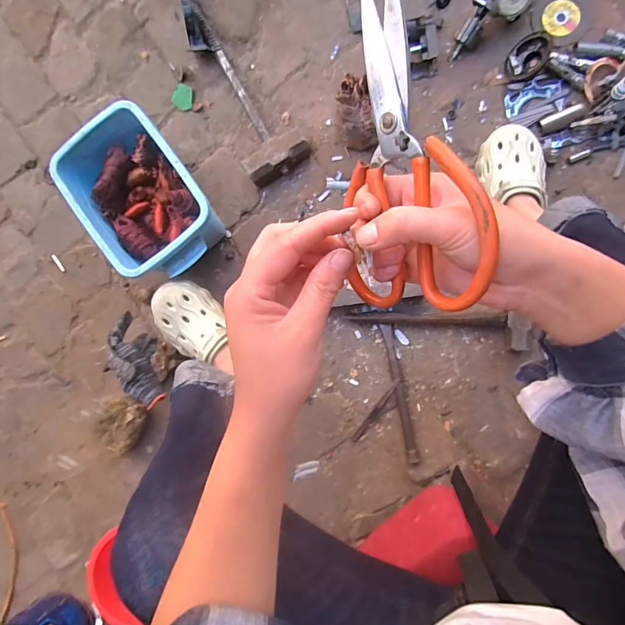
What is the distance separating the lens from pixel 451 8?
726mm

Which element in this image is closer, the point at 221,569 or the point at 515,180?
the point at 221,569

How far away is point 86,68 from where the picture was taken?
847 mm

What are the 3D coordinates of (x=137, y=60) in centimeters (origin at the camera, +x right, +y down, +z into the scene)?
(-35.3, -51.0, 82.5)

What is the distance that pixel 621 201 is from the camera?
703 mm

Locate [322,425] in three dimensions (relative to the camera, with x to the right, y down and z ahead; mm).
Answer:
(21, 224, 781)

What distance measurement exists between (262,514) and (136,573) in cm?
13.2

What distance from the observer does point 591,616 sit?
0.357 m

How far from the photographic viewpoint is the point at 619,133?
66.7 cm

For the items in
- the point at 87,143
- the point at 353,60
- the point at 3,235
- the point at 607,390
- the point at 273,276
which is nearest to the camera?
the point at 273,276

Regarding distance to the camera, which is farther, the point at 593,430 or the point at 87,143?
the point at 87,143

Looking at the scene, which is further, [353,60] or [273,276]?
[353,60]

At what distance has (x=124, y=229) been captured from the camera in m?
0.716

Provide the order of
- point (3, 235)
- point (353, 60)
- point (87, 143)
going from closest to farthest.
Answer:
point (87, 143)
point (353, 60)
point (3, 235)

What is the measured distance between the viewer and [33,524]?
872mm

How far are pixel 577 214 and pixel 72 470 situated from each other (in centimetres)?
87.2

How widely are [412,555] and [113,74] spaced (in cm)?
104.1

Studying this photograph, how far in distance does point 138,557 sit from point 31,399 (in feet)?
2.320

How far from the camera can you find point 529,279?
0.753ft

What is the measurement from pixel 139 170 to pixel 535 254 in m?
0.692

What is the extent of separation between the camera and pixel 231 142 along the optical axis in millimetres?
810

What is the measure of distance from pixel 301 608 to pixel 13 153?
39.67 inches

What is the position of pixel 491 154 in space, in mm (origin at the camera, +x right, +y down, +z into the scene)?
(304, -268, 673)
